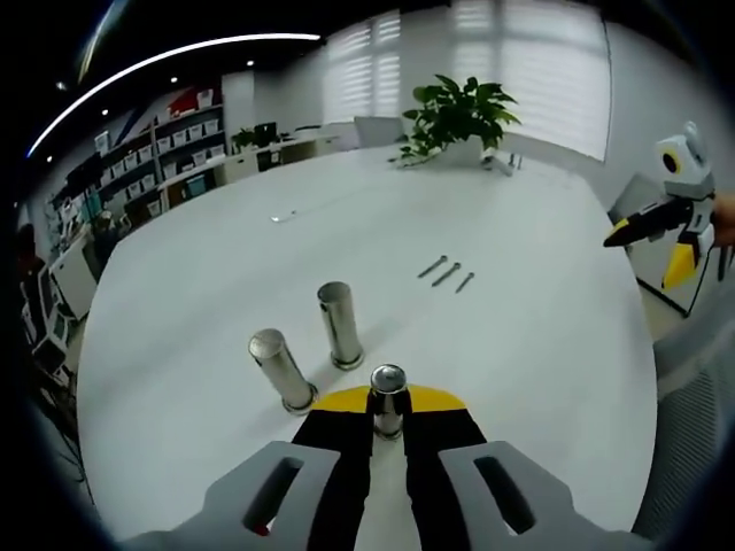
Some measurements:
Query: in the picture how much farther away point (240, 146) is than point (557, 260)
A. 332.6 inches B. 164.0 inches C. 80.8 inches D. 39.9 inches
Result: C
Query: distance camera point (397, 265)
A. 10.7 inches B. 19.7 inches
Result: A
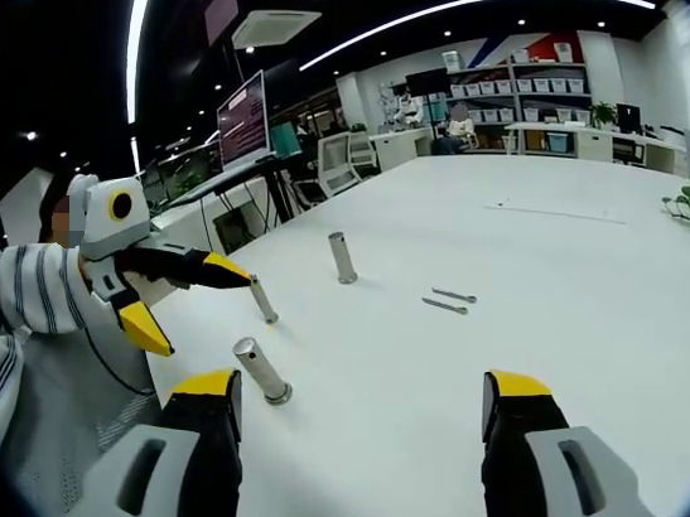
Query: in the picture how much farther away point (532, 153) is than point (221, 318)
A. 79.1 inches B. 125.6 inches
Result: B
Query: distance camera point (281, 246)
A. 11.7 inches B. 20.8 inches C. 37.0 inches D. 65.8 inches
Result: B
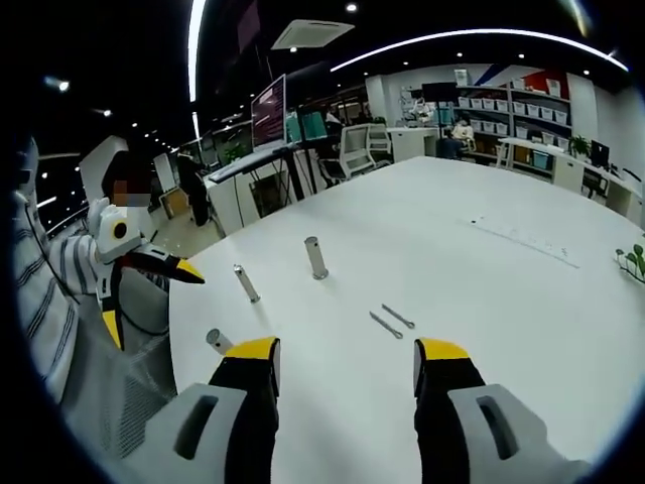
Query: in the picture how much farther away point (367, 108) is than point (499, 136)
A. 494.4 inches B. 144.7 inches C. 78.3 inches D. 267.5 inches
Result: C
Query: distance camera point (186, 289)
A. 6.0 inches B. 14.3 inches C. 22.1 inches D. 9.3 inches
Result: B
